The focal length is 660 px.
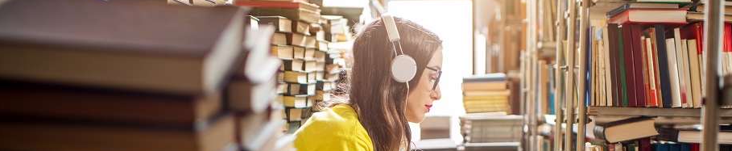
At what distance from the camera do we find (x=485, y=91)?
4557mm

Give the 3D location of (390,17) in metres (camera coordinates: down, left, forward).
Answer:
(-0.14, -0.06, 1.60)

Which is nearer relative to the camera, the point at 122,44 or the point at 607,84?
the point at 122,44

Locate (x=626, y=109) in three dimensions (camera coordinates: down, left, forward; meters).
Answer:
(0.10, -0.80, 2.01)

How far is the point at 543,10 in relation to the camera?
3524 millimetres

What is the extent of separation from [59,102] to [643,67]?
1.92 m

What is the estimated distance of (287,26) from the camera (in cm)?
208

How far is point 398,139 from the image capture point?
1.66 meters

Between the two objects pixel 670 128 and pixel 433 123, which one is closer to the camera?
pixel 670 128

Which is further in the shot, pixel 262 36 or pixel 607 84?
pixel 607 84

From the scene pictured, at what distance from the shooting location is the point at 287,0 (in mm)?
2090

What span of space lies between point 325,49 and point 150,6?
217 cm

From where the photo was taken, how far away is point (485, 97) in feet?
14.9

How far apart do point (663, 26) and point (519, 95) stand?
11.3 ft

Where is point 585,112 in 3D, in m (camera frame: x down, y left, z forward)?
(0.12, -0.71, 2.11)

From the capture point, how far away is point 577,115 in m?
2.15

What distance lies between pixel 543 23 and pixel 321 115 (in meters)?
2.34

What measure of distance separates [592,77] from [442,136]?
3037mm

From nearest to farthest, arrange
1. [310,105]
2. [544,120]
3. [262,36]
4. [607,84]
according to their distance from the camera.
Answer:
[262,36] → [607,84] → [310,105] → [544,120]

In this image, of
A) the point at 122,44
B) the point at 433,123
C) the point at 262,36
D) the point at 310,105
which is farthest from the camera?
the point at 433,123

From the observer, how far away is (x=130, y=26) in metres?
0.45

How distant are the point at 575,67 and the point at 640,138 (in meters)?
0.42

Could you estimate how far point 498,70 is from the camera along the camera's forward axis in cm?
587
